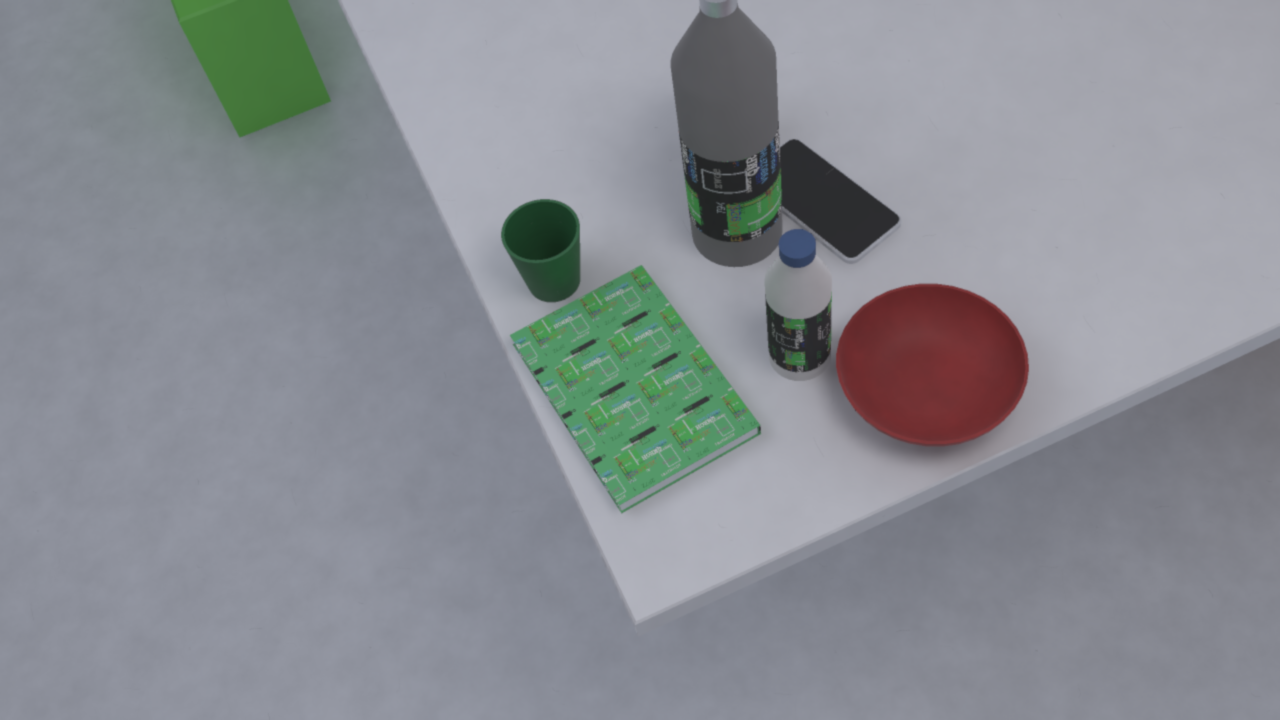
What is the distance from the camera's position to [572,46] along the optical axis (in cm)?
151.4

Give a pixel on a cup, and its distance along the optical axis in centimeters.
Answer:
[545,240], 133.9 centimeters

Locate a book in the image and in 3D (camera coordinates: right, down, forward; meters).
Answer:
(634,387), at (-0.005, 0.025, 1.256)

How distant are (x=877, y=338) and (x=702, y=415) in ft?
0.572

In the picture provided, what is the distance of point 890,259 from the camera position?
1.321 metres

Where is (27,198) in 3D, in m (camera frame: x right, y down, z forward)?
(-1.014, -0.267, 2.319)

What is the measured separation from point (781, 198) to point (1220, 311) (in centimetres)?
40.5

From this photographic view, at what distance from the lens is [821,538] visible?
3.870ft

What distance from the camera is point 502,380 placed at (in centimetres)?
202.8

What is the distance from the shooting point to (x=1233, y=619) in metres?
1.727

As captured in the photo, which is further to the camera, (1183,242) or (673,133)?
(673,133)

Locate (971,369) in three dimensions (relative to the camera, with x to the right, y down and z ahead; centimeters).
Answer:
(29.4, 0.8, 124.3)

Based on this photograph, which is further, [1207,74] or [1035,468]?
[1035,468]

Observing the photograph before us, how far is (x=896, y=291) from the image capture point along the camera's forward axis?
49.27 inches

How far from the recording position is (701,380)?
125.3 cm

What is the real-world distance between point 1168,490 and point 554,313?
951 mm

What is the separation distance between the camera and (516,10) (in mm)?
1552

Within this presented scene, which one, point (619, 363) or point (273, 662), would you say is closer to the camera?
point (619, 363)

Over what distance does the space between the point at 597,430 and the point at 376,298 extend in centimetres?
97.8
